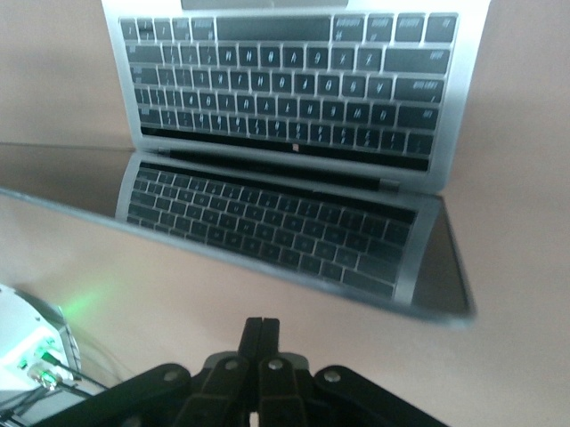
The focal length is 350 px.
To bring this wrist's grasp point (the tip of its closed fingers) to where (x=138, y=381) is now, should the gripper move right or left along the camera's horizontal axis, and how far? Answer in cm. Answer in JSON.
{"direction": "left", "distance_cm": 3.6}

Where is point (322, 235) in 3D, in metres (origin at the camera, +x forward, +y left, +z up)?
(0.237, -0.024, -0.014)

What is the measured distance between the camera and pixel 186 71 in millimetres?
297

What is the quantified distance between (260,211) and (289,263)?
2.50 inches

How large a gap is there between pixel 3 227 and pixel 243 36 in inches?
21.47

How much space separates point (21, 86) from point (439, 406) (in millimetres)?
594

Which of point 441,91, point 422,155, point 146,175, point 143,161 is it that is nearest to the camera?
point 441,91

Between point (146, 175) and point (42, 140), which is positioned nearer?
point (146, 175)

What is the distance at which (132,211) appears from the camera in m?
0.287

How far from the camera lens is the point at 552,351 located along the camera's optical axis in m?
0.290

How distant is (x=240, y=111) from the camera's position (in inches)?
11.56

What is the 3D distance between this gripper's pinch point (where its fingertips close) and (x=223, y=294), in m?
0.266

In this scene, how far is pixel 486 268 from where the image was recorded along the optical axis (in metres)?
0.280

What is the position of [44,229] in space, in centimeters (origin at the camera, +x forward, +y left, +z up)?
(51.0, 36.2, -2.1)

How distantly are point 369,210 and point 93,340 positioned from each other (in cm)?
59.5

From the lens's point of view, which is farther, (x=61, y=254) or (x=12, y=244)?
(x=12, y=244)

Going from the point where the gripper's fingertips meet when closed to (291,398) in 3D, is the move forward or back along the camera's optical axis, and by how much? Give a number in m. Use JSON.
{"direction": "back", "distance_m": 0.069}

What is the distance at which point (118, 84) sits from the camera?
342 millimetres

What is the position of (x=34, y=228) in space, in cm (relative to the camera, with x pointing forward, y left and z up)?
(52.1, 38.6, -2.0)

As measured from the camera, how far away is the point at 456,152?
0.821 ft

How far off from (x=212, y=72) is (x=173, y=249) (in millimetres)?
221

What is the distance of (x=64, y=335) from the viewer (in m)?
0.640

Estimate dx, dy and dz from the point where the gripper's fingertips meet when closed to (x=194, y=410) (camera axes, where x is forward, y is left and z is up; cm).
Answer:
(-7.5, 1.3, 0.9)

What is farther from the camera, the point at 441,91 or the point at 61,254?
the point at 61,254

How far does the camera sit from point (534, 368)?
0.998 feet

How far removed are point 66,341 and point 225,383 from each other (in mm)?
698

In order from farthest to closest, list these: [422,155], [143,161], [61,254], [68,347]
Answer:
[68,347], [61,254], [143,161], [422,155]
